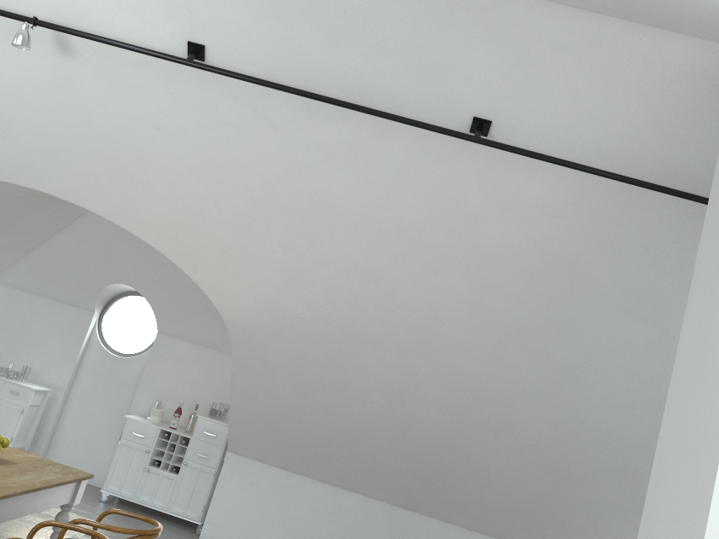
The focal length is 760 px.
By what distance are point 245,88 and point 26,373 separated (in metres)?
47.8

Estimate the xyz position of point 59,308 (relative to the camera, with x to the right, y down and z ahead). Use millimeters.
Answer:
(-3597, 463, 9075)

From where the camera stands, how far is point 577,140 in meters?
4.57

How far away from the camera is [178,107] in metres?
5.18

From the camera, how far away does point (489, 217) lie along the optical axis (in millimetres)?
5119

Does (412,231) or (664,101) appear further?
(412,231)

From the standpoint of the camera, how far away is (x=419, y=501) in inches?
302

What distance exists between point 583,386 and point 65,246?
5.80m

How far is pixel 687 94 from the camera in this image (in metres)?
4.21

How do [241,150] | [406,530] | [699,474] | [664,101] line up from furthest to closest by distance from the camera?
[406,530] > [241,150] > [664,101] > [699,474]

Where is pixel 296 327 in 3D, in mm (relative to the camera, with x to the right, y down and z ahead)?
(-529, 483, 6394)

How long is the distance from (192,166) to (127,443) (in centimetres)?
401

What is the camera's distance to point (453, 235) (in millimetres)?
5309

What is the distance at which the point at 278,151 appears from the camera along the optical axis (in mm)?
5211

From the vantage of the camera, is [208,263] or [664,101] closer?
[664,101]

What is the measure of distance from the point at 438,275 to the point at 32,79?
325cm

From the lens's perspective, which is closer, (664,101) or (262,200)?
(664,101)

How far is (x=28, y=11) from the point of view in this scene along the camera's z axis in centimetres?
497

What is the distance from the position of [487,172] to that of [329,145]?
3.50 feet

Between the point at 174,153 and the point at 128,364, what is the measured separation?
4.33 metres

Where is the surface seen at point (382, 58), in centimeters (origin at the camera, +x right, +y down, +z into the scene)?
(14, -128, 454)

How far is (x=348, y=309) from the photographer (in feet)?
20.0

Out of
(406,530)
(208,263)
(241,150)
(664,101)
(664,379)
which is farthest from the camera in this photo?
(406,530)
